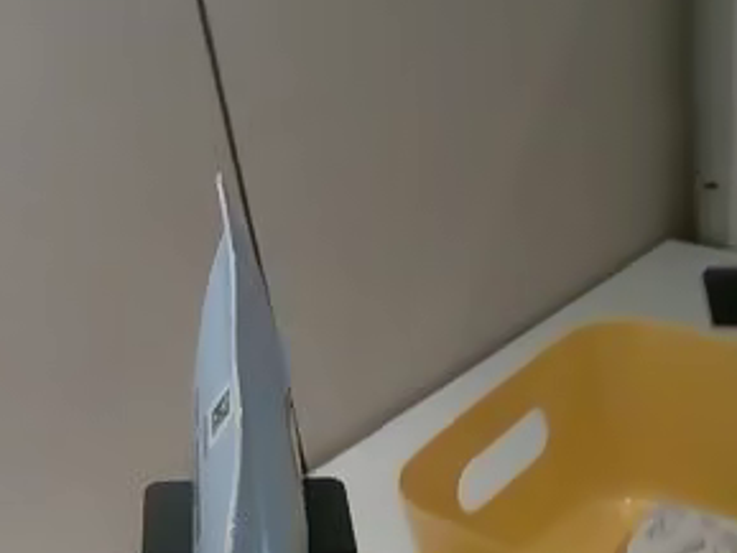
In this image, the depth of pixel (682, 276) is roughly 87.1 centimeters.
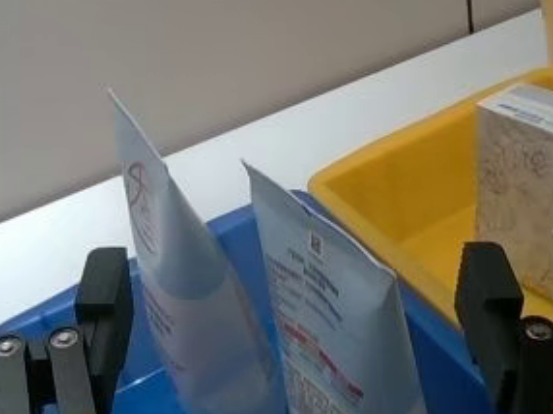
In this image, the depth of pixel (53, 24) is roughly 51.6 centimeters.
